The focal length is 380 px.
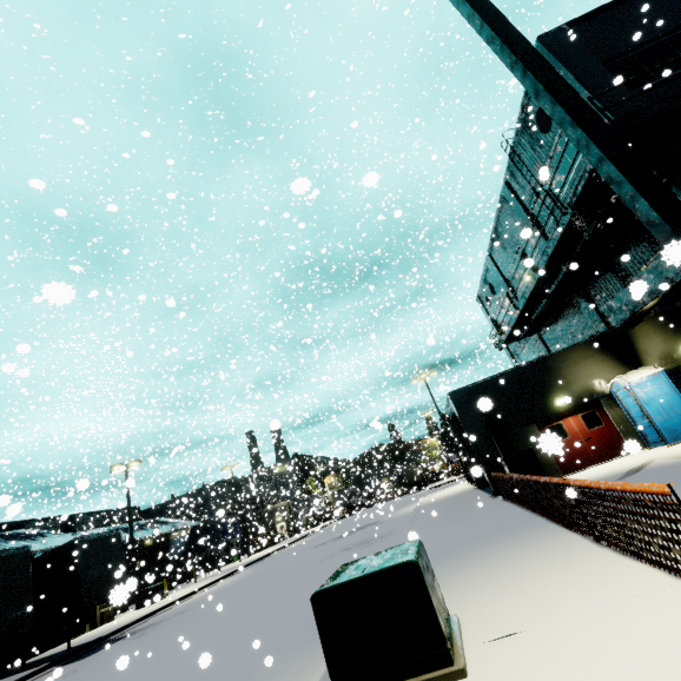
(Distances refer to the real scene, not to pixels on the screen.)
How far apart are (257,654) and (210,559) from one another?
50.3 metres

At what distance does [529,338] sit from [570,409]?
12.1m

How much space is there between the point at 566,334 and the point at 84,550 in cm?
2762

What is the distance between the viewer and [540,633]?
4193 mm

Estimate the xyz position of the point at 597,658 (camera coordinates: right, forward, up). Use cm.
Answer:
(223, 342, -275)

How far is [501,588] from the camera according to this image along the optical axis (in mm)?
5903

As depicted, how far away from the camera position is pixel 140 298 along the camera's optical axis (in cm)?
795

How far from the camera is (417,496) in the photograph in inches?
1840

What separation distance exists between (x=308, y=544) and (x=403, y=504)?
474 inches

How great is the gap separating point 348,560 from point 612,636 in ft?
47.3

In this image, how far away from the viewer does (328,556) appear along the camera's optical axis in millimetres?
19997

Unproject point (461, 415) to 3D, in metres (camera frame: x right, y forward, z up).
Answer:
(5.76, 18.32, -3.55)

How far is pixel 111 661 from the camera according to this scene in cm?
1297

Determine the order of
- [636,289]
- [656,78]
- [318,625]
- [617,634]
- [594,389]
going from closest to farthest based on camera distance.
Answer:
[636,289] → [617,634] → [318,625] → [656,78] → [594,389]

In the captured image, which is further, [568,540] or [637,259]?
[637,259]

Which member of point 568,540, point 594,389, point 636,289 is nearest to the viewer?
point 636,289

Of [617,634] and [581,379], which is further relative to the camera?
[581,379]

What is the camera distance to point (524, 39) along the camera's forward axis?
3378mm

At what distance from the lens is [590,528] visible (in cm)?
647

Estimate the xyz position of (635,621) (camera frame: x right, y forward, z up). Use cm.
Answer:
(281, 376, -268)

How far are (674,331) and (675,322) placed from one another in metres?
0.46

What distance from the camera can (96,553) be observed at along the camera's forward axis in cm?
1786

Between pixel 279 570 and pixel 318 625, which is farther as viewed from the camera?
pixel 279 570
